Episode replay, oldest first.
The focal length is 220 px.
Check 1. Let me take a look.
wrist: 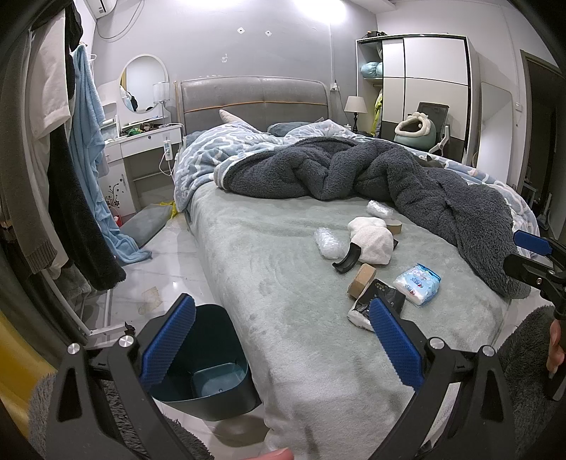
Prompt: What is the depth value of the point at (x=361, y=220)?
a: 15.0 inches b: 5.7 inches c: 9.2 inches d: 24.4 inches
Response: a

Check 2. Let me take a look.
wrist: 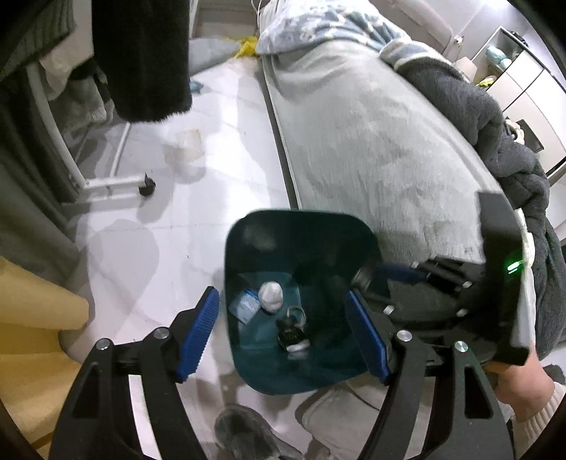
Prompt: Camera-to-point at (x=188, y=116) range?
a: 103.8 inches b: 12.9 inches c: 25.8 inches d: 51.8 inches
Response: c

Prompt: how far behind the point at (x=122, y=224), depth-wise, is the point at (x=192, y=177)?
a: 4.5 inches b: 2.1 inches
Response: a

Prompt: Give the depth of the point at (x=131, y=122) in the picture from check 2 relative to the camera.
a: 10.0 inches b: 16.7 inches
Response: a

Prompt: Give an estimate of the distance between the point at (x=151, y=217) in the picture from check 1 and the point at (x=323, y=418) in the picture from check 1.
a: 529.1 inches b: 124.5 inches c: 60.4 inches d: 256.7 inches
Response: c

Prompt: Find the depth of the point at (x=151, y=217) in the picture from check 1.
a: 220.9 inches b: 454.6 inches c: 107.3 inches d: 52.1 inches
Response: d

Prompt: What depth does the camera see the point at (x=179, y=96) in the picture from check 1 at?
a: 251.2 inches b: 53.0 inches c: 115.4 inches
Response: b

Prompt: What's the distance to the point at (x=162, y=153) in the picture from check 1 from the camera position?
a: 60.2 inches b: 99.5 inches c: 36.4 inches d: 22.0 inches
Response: a

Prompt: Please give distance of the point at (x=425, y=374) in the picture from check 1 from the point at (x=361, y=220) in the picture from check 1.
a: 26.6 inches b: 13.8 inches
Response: b

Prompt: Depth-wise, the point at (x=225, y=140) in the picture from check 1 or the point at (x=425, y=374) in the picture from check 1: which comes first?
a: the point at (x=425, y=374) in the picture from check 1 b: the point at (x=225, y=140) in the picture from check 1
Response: a

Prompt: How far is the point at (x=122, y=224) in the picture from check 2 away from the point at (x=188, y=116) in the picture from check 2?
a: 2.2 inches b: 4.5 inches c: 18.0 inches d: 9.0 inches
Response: c

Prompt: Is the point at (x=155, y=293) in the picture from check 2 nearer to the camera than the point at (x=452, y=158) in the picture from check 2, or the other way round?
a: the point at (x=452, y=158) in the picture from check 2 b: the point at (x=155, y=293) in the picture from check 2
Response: a

